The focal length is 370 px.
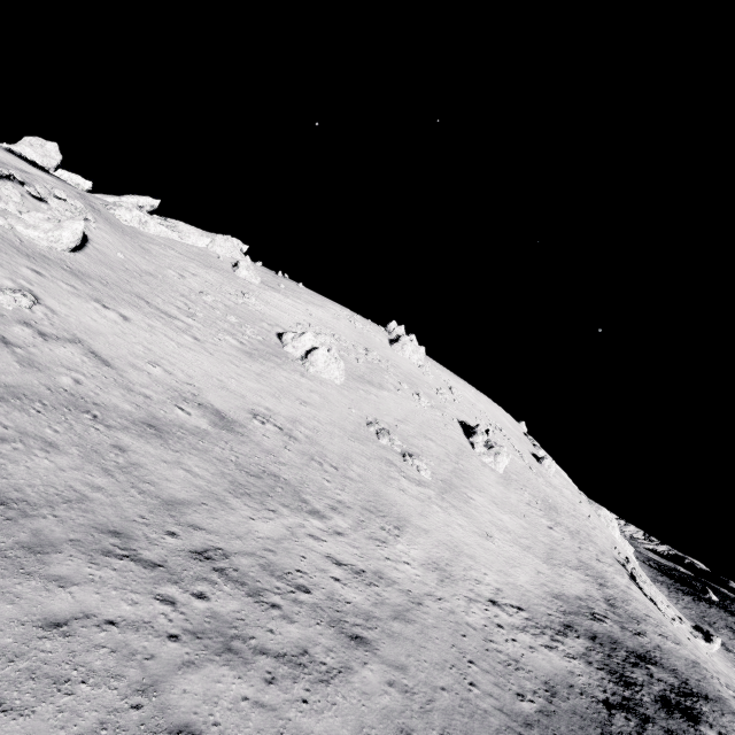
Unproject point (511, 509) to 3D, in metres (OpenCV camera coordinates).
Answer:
(14.09, 13.87, 35.94)

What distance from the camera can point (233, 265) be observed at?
51.8 meters

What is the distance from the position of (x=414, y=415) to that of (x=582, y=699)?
27571 mm

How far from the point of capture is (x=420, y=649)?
1296 centimetres

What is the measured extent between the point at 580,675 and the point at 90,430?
23857 millimetres

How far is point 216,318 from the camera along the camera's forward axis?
104 ft

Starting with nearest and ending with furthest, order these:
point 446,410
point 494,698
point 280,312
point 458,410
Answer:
1. point 494,698
2. point 280,312
3. point 446,410
4. point 458,410

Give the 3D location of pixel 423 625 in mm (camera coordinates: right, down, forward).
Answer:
(2174, 10063, 14344)

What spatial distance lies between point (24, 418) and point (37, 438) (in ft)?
3.11

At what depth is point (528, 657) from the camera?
16703 millimetres

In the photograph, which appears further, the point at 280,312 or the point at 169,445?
the point at 280,312

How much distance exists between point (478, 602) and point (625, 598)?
2196 centimetres

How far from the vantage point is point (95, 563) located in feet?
29.3

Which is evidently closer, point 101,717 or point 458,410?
point 101,717

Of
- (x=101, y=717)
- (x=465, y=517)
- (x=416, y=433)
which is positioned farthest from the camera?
(x=416, y=433)

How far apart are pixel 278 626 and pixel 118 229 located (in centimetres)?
3971

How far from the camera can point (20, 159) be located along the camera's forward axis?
36.4 m

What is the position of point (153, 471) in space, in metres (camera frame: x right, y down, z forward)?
(-7.69, 3.73, 13.19)

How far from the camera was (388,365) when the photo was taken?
168ft

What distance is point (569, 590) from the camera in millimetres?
26891

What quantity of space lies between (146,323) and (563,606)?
3258 centimetres

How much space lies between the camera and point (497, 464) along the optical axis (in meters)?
43.7

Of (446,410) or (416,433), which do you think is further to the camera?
(446,410)
